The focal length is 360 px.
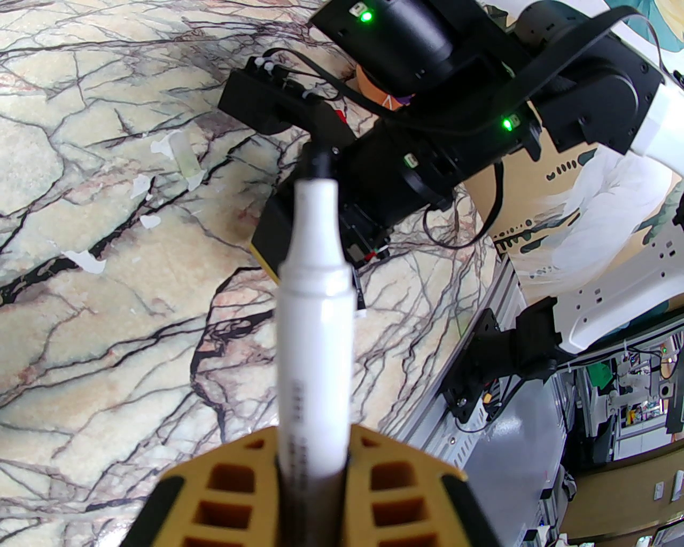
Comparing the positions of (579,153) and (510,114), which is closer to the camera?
(510,114)

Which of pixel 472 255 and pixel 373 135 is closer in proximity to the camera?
pixel 373 135

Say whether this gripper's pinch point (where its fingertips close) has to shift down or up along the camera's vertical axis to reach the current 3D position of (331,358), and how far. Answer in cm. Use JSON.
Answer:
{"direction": "up", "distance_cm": 3.0}

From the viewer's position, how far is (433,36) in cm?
12.2

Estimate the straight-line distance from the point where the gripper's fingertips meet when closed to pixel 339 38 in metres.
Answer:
0.151

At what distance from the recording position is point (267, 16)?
0.424m

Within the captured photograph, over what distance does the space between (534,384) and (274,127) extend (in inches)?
26.71

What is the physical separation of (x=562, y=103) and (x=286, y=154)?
27.5cm

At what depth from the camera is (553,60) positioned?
0.098 metres

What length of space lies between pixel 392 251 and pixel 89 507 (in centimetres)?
38.2

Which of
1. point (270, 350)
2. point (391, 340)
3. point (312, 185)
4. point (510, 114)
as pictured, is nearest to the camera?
point (312, 185)

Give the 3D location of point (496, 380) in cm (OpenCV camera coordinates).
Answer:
(28.3, 17.9, 46.5)

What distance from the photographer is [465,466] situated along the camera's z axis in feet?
1.188

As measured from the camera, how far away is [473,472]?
0.371 m

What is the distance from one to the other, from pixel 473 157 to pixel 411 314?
0.248 meters

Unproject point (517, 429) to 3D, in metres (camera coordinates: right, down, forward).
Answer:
(0.353, 0.286, 0.479)

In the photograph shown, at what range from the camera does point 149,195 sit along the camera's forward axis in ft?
0.796

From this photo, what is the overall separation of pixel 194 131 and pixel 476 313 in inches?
17.51

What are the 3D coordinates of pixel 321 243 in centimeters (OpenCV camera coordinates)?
(0.2, -0.3, 6.0)

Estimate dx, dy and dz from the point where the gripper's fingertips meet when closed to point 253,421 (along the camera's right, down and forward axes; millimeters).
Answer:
(-36, 68, 143)

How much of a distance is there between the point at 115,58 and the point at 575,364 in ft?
3.136

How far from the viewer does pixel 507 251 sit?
0.659m

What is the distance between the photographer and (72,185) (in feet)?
0.673

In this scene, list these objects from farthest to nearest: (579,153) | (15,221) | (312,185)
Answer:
1. (579,153)
2. (15,221)
3. (312,185)

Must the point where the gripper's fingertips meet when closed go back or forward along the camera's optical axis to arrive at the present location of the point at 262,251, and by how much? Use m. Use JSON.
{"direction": "forward", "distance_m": 0.136}

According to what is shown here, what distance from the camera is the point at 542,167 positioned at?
0.548m

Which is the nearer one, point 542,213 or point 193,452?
point 193,452
